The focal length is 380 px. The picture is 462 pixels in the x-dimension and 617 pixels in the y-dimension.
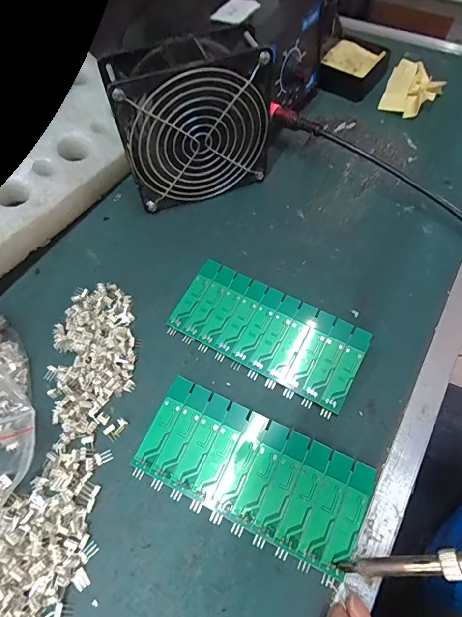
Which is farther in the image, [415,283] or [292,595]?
[415,283]

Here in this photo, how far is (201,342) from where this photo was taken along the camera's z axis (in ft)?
0.937

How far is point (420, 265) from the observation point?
319 mm

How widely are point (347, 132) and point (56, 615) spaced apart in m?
0.454

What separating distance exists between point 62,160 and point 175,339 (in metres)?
0.191

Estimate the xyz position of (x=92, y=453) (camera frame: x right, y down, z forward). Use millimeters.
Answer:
(-90, 95, 250)

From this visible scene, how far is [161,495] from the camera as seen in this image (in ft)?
0.786

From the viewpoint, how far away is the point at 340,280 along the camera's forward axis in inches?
12.30

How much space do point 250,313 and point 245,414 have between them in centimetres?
7.7

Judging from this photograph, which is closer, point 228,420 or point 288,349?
point 228,420

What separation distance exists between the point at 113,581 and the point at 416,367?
0.771ft

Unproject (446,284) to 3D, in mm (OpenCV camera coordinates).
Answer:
(173, -20, 309)

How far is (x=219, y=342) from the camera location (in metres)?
0.283

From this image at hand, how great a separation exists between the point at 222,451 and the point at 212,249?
0.554 feet

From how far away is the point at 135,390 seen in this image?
0.893 ft

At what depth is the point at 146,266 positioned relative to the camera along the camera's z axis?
1.069ft

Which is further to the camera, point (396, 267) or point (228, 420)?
point (396, 267)

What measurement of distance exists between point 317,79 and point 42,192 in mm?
305

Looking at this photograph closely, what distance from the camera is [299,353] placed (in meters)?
0.275

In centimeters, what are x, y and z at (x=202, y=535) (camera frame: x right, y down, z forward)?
(-1.7, 13.5, 22.9)

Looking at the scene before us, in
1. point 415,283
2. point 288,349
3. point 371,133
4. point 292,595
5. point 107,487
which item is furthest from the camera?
point 371,133

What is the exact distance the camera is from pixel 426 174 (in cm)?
36.7

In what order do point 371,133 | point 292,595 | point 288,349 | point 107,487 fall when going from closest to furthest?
point 292,595 < point 107,487 < point 288,349 < point 371,133
